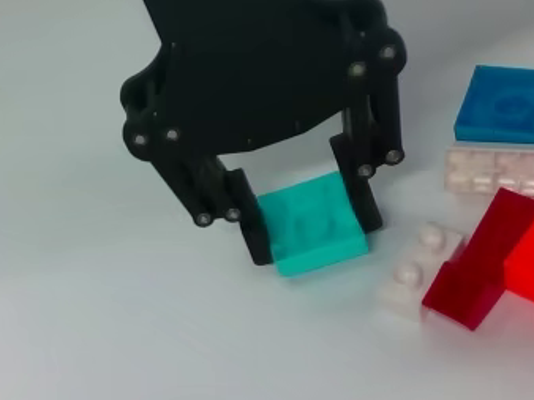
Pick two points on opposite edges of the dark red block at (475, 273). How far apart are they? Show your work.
Real size ~ 4.8 cm
Endpoints: (450, 318), (521, 195)
Apparent size = sqrt((521 - 450)**2 + (318 - 195)**2) = 142 px
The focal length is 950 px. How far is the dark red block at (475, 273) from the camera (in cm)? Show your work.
Depth = focal length * real size / apparent size = 950 * 4.8 / 142 = 32.1 cm
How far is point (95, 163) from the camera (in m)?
0.401
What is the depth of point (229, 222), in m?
0.358
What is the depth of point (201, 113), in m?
0.282
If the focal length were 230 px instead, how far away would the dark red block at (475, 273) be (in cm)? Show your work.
Depth = focal length * real size / apparent size = 230 * 4.8 / 142 = 7.8 cm
